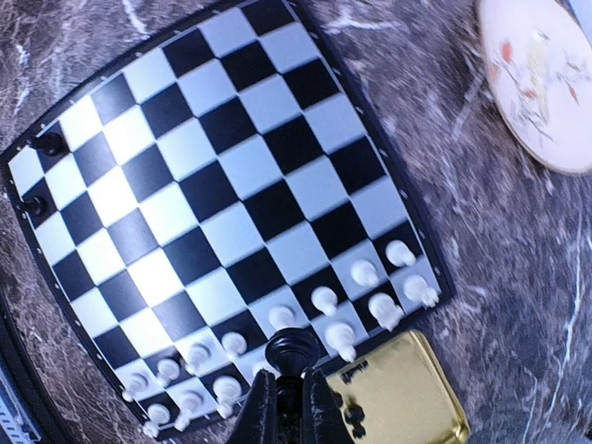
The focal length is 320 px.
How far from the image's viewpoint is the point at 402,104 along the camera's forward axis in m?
0.220

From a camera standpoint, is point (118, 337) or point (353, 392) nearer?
point (118, 337)

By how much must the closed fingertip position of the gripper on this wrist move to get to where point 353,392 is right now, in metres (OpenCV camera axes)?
(0.055, 0.090, 0.142)

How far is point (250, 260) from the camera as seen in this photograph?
8.11 inches

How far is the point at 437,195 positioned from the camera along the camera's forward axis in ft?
0.747

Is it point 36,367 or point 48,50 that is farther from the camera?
point 36,367

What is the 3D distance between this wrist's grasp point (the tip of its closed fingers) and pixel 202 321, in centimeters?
12.9

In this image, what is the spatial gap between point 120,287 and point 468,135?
0.963 feet

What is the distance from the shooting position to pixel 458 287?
0.235 meters

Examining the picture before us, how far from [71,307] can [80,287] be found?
2.1cm

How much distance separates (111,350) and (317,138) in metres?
0.219

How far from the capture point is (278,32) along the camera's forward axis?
0.639ft

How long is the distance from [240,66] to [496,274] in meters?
0.267

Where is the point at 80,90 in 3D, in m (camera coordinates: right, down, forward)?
(-0.156, -0.099, 0.189)

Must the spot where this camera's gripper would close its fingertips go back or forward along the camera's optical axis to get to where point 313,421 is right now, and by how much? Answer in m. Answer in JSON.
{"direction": "back", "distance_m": 0.029}

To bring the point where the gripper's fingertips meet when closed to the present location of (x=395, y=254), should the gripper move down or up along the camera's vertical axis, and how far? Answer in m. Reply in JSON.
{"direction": "up", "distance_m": 0.030}

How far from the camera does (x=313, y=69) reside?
0.199 meters

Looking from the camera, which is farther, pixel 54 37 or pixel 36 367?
pixel 36 367

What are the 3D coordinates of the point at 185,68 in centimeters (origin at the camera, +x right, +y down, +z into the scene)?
(-7.0, -10.5, 19.3)

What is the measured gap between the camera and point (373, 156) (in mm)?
206

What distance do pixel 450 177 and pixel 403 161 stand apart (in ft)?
0.141

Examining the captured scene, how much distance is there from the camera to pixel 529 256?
23.8cm

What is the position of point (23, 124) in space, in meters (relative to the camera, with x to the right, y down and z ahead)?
(-0.231, -0.086, 0.202)

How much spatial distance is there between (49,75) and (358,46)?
261mm

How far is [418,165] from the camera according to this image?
0.225 meters
